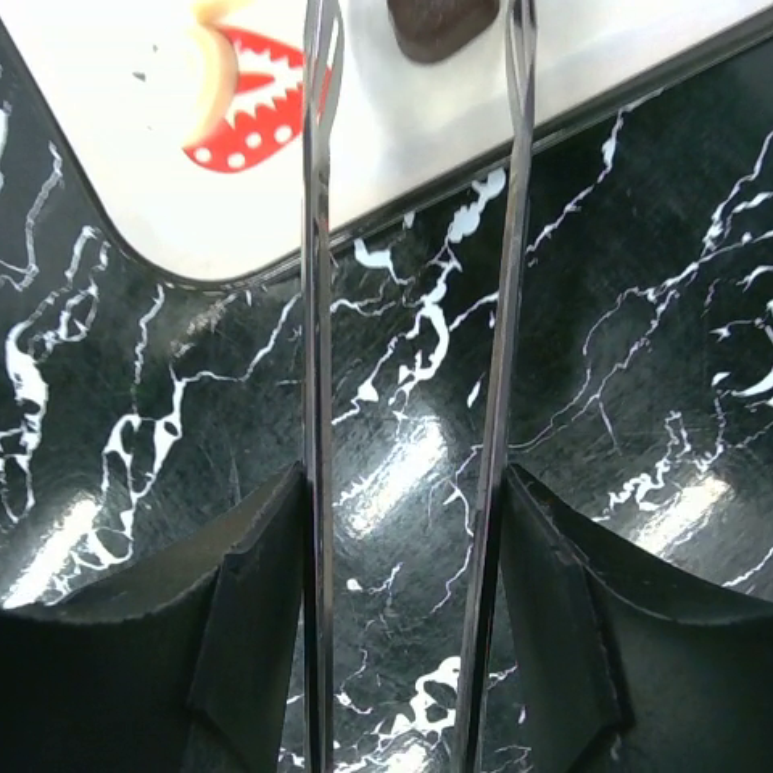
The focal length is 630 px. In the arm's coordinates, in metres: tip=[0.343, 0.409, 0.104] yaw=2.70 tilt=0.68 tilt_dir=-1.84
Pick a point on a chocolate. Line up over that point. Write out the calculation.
Chocolate: pixel (432, 28)
Spot straight below the gripper: (436, 397)
Error right in the image ≈ 0.000 m
Error up in the image ≈ 0.122 m
Image right, in the arm's axes = (cos(yaw), sin(yaw)) = (cos(2.70), sin(2.70)) = (-0.904, 0.427)
Image up, in the arm's axes = (-sin(yaw), cos(yaw)) = (-0.427, -0.904)
Move = error right × image right + error up × image up = 0.000 × (-0.904, 0.427) + 0.122 × (-0.427, -0.904) = (-0.052, -0.110) m
Target = tip + move = (0.343, 0.409) + (-0.052, -0.110) = (0.291, 0.299) m
Length of the move = √((-0.052)² + (-0.110)²) = 0.122 m
Lined up to begin with (within 0.02 m)? 0.122 ≥ 0.02, so no
